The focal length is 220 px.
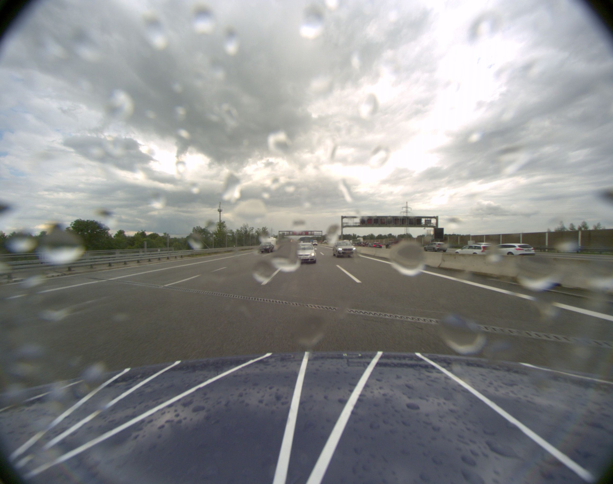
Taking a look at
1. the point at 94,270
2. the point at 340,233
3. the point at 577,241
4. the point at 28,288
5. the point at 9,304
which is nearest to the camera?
the point at 9,304

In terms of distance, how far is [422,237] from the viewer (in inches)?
2698

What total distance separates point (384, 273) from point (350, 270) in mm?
1820

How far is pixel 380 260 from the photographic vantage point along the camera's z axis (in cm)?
1680

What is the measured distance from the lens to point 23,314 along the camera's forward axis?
5426 millimetres

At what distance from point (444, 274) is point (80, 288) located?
15217 millimetres

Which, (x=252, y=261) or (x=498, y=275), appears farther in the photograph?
(x=252, y=261)

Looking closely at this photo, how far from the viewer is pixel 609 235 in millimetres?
24946

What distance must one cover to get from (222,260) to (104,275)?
978 centimetres

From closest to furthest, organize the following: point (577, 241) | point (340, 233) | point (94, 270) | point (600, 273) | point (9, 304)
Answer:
point (600, 273) → point (9, 304) → point (94, 270) → point (577, 241) → point (340, 233)

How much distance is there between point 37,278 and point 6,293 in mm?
4369

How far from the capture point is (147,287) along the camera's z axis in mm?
8692

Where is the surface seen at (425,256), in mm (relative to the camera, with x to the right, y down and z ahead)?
(7071, 694, 12875)

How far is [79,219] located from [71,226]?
3.58 meters

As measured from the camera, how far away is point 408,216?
56824mm

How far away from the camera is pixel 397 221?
2243 inches

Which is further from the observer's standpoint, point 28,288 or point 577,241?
point 577,241

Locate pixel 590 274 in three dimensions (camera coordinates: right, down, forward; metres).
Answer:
(7.26, 0.78, 5.51)

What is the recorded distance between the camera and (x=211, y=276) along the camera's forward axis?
35.9 ft

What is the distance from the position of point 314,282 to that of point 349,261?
8.14 m

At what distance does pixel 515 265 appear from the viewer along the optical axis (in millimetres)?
7533

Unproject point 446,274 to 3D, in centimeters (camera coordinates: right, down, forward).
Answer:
(624, 133, 967)

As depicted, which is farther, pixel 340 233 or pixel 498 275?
pixel 340 233
